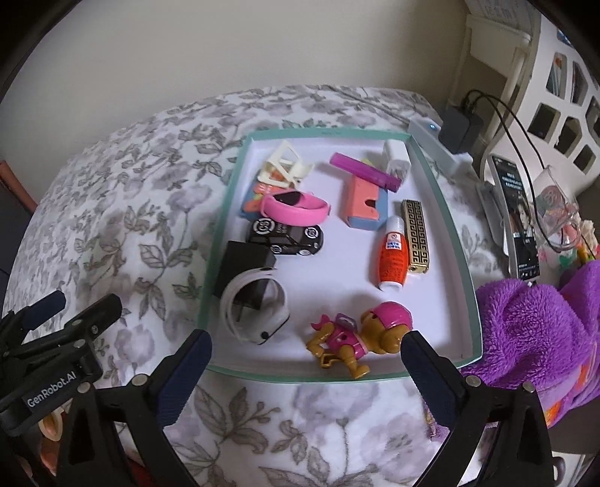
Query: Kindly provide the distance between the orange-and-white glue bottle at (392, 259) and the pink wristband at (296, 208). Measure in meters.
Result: Looks like 0.091 metres.
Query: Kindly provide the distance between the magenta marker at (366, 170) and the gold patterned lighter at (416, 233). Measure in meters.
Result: Looks like 0.083 metres.
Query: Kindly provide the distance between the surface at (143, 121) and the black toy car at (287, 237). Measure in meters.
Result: Looks like 0.605 metres.
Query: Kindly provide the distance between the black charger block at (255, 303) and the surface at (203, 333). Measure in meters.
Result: Looks like 0.089 metres.
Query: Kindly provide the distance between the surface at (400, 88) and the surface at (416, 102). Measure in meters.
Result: Looks like 0.080 metres.
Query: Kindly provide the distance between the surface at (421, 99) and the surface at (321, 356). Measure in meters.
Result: Looks like 0.550 metres.
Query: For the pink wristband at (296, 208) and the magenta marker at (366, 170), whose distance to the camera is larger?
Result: Farther: the magenta marker
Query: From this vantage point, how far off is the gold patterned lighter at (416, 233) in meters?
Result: Approximately 0.198 metres.
